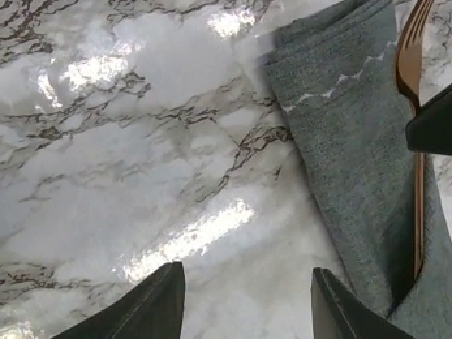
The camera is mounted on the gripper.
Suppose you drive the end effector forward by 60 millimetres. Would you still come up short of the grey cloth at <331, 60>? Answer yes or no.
yes
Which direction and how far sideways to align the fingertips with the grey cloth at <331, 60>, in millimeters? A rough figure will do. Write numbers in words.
right by thirty-seven millimetres
